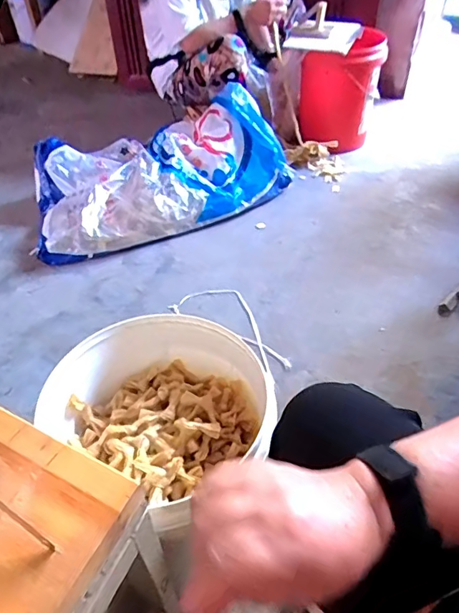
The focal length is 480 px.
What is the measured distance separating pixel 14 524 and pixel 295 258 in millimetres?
1088

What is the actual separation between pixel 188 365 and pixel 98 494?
39.4cm

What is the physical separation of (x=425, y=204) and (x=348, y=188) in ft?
0.81

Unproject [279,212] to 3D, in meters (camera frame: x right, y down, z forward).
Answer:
(0.158, -0.299, 1.518)

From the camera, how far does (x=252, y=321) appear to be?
1.19 metres

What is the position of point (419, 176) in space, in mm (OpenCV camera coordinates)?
(655, -449, 1643)

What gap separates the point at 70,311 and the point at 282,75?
3.866 ft

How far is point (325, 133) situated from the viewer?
1930 mm

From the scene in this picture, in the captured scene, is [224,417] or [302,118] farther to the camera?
[302,118]

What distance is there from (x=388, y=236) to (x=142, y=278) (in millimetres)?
732

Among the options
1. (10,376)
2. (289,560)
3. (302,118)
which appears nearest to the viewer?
(289,560)

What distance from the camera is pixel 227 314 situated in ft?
3.98

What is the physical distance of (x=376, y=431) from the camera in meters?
0.48

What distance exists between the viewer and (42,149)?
149.6 cm

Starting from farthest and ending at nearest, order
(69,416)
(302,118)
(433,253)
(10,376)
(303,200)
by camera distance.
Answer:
1. (302,118)
2. (303,200)
3. (433,253)
4. (10,376)
5. (69,416)

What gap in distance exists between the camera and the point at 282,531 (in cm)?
25.1

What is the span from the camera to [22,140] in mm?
2062

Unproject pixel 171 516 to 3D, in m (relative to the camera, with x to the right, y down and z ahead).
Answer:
(-0.063, 0.226, 0.513)

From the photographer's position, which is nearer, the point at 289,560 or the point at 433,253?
the point at 289,560

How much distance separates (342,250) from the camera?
135.3 cm

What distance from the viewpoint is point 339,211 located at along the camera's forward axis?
1.47m

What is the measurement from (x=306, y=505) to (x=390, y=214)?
1.35 meters

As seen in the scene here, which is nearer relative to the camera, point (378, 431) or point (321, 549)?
point (321, 549)
